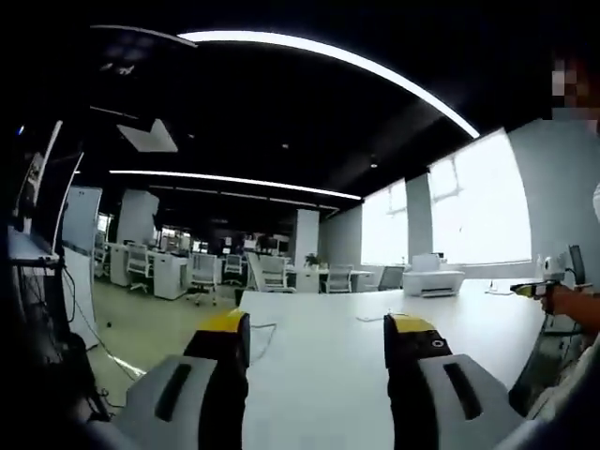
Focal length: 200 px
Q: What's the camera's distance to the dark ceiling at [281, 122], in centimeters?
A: Maybe 249.0cm.
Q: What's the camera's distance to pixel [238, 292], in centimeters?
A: Maybe 333.3cm.
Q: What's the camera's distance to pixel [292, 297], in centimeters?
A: Maybe 108.9cm.
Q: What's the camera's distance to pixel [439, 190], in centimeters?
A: Maybe 280.1cm.
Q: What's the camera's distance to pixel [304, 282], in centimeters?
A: Maybe 322.4cm.
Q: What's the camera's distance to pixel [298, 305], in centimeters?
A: Maybe 89.6cm.
